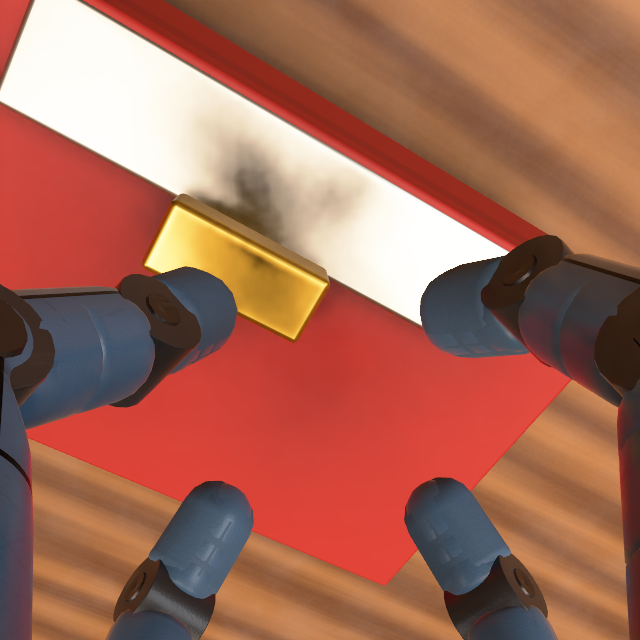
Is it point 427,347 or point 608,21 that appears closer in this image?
point 427,347

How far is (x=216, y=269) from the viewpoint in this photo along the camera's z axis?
17.0 cm

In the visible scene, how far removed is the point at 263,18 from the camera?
0.26 m

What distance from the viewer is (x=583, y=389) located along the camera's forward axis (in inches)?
13.62

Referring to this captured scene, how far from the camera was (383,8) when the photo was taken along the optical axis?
259 millimetres

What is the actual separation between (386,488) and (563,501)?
0.669 ft

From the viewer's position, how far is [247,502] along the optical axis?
146mm

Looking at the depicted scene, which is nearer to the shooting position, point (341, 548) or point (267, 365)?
point (267, 365)

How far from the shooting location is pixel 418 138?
28.4 centimetres

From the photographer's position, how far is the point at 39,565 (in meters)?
0.41

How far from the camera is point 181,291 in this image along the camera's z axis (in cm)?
10.6

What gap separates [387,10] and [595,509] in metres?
0.32

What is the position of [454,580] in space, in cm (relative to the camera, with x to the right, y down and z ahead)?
(3.0, 5.8, 13.5)

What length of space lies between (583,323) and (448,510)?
74 mm

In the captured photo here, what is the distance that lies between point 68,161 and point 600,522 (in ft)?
1.23

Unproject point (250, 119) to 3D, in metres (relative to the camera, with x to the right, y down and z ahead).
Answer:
(-0.019, -0.056, 0.171)

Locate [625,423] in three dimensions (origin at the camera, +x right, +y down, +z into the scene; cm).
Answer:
(3.2, 1.1, 6.4)

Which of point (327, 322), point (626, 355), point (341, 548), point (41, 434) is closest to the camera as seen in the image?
point (626, 355)

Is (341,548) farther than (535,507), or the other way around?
(535,507)

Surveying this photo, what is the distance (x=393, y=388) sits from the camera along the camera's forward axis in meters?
0.21

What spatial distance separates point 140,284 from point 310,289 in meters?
0.08

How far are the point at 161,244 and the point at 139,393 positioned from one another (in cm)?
7.5

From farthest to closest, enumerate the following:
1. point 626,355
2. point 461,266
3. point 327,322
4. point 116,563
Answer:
point 116,563
point 327,322
point 461,266
point 626,355
